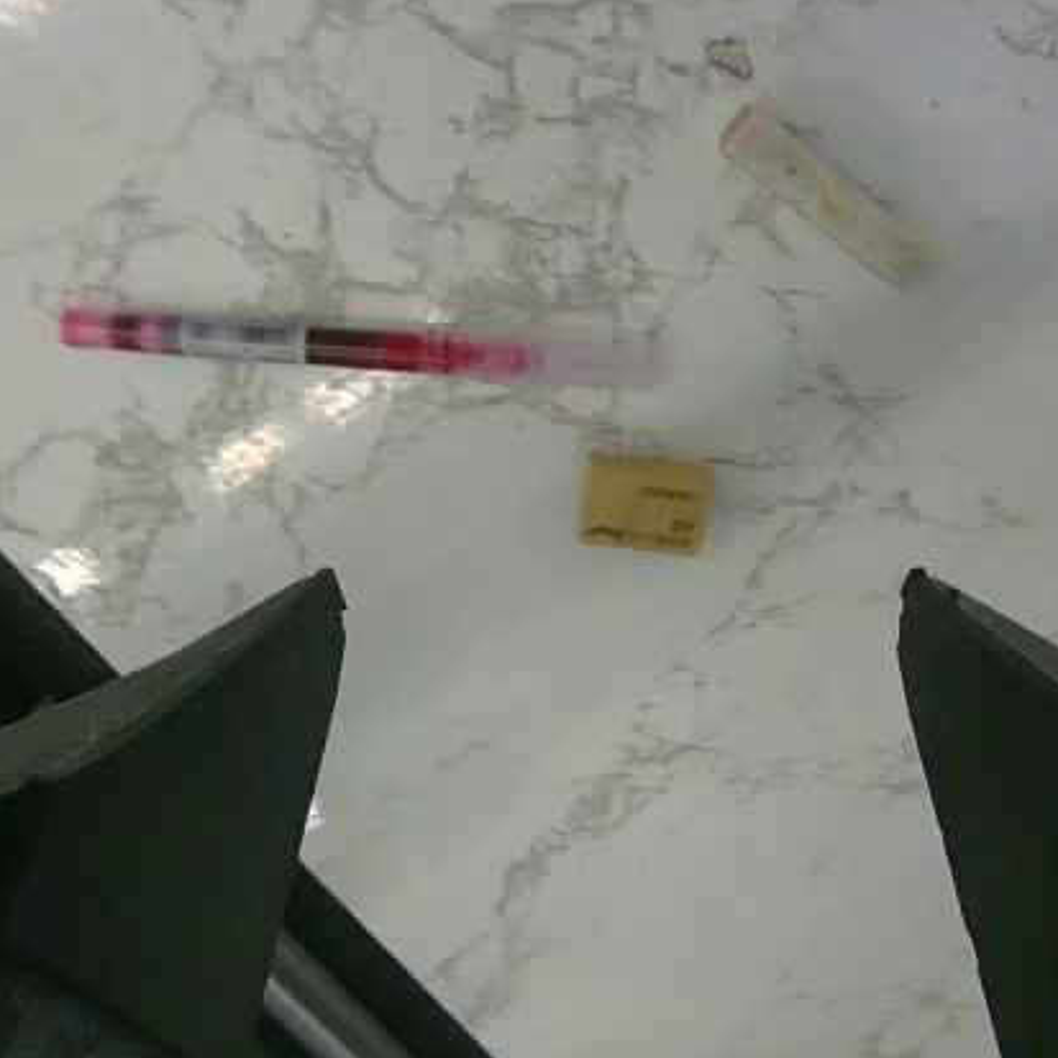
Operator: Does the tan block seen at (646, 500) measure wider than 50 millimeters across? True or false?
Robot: False.
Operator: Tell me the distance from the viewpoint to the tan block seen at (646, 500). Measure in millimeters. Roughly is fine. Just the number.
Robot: 253
